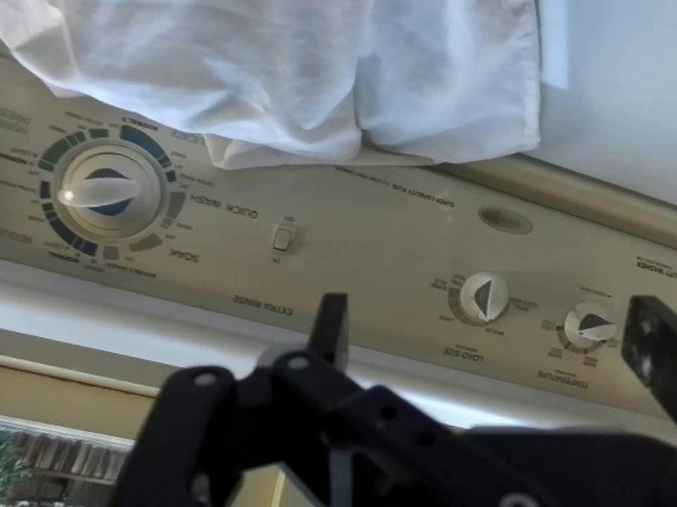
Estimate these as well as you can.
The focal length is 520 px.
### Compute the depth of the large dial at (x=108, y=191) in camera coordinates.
36.5cm from the camera.

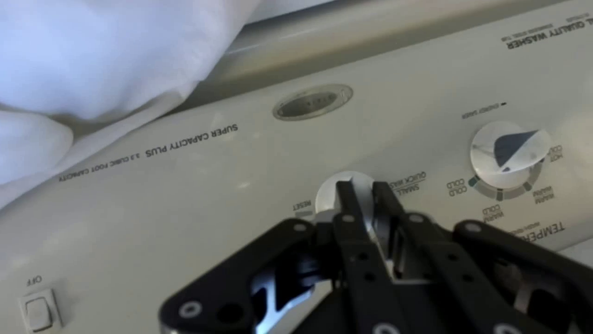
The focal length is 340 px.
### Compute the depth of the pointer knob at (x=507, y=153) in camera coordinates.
18.2cm from the camera.

